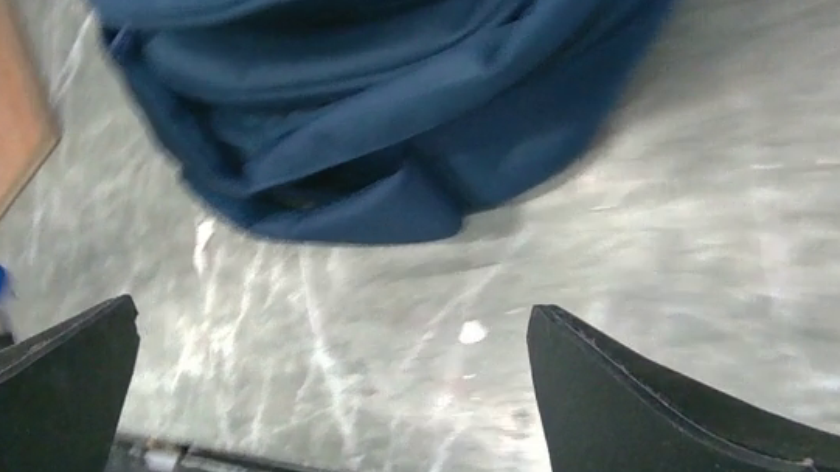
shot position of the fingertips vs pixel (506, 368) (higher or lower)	higher
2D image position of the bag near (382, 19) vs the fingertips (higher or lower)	higher
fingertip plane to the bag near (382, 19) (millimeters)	118
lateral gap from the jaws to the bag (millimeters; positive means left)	-14
